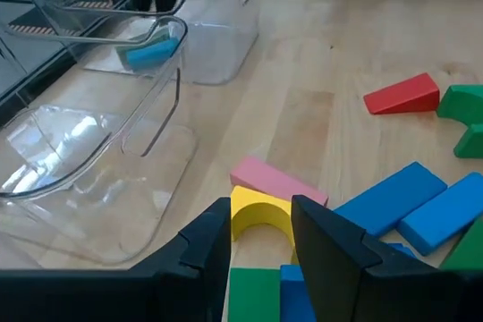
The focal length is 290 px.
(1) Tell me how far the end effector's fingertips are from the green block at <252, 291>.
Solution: 0.076 metres
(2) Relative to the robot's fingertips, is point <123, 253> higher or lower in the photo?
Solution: lower
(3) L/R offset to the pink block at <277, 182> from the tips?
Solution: right 0.023 metres
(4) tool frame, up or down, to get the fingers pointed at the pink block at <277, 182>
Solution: down
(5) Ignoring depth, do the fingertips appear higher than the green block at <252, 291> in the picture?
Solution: yes
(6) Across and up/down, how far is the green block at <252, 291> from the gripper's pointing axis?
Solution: right 0.001 metres, down 0.068 metres
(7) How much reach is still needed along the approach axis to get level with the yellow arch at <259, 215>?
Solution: 0.083 metres
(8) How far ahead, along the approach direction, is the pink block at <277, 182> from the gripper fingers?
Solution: 0.105 metres
